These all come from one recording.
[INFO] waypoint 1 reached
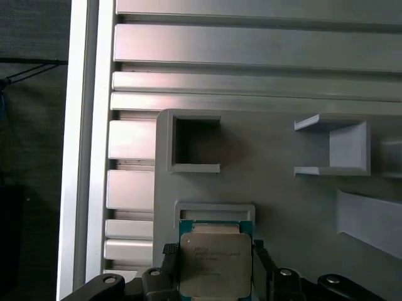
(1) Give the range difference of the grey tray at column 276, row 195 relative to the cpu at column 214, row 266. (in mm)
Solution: 47 millimeters
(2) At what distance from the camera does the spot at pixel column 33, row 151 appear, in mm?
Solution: 1064 millimeters
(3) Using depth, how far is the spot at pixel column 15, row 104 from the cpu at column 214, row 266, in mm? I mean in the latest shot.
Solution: 1265 millimeters
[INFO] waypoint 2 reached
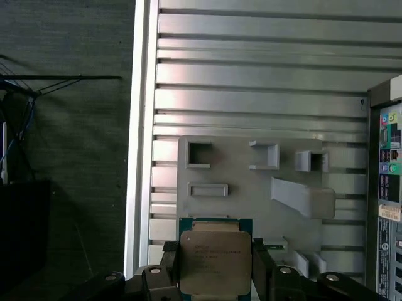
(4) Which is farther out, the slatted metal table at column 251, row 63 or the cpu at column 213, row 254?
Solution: The slatted metal table
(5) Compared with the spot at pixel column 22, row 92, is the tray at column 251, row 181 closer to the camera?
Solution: Yes
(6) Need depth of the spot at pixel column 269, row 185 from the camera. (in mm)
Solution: 374 millimeters
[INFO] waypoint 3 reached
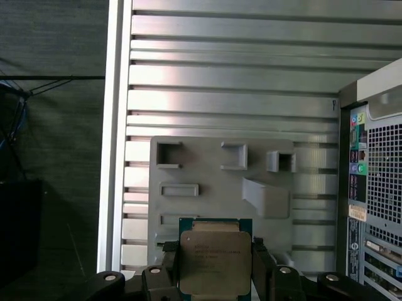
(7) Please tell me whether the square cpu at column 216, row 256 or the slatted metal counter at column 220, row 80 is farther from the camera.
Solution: The slatted metal counter
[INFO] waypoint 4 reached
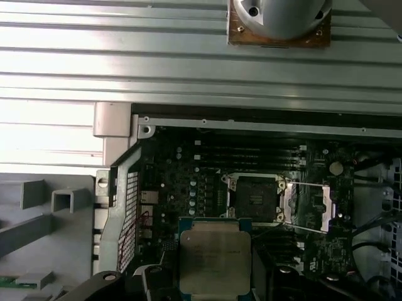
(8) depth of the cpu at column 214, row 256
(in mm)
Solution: 148 millimeters
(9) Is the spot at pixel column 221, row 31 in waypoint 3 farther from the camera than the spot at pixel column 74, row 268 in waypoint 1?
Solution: Yes
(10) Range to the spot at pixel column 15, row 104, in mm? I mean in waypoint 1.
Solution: 1074 millimeters
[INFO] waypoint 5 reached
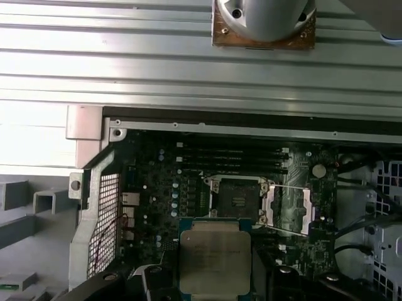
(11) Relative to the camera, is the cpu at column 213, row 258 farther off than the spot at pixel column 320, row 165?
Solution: No
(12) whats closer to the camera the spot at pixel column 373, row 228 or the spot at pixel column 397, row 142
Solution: The spot at pixel column 397, row 142
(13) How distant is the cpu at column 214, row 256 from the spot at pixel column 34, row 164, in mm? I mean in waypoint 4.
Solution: 361 millimeters
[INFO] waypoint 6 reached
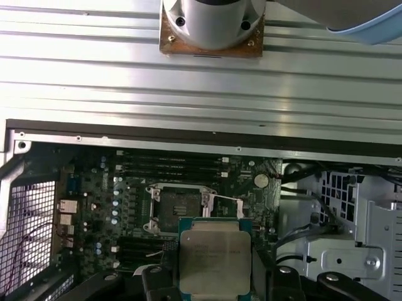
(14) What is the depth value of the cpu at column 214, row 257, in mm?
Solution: 148 millimeters
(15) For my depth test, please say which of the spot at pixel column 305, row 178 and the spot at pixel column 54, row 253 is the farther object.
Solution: The spot at pixel column 305, row 178
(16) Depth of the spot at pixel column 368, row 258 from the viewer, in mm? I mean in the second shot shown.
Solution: 364 millimeters
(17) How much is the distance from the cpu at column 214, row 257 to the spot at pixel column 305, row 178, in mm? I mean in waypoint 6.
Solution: 275 millimeters
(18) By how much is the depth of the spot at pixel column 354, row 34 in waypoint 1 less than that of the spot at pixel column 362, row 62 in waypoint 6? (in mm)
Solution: 184 millimeters
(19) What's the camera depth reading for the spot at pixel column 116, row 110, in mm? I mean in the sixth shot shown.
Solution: 386 millimeters
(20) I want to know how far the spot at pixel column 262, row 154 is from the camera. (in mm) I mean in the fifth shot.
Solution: 359 millimeters
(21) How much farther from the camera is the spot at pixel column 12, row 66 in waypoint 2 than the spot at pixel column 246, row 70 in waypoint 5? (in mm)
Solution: 879 millimeters
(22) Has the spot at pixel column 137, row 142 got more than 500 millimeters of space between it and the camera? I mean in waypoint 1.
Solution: No
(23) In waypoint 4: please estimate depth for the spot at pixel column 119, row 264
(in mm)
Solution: 218 millimeters
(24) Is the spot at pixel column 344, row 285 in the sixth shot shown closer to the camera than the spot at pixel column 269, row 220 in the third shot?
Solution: Yes
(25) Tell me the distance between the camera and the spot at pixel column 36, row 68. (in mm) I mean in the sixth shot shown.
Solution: 388 millimeters
